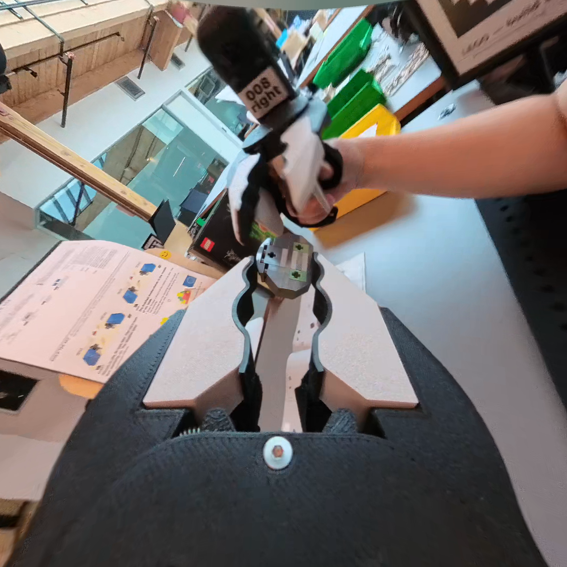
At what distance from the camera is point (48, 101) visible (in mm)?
3901

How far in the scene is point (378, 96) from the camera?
689mm

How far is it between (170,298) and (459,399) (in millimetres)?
584

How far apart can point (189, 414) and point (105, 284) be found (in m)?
0.58

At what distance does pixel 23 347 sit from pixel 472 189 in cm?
72.9

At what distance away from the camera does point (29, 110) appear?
369.9cm

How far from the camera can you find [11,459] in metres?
2.98

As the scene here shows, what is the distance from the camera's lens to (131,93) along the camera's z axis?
497.3cm

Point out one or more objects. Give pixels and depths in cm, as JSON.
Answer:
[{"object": "white table", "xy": [422, 272], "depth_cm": 38.9}, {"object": "small grey lego assembly", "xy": [286, 266], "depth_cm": 14.3}, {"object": "open instruction booklet", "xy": [86, 304], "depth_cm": 50.0}, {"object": "black perforated mat", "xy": [540, 272], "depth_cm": 25.9}, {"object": "black lego box", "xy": [220, 240], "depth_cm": 57.5}]

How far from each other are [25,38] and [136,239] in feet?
8.20

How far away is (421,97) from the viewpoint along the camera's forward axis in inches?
25.47

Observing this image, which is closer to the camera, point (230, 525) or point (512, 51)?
point (230, 525)

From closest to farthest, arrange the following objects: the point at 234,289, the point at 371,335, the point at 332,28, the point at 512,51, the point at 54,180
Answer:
1. the point at 371,335
2. the point at 234,289
3. the point at 512,51
4. the point at 332,28
5. the point at 54,180

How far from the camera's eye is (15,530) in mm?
4865

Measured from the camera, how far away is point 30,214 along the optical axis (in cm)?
350.5

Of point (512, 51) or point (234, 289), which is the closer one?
point (234, 289)

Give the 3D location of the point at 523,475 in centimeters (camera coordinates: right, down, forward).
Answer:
(20.8, 16.6, 21.5)

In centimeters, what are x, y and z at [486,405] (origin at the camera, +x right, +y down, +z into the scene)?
(21.0, 12.6, 25.5)
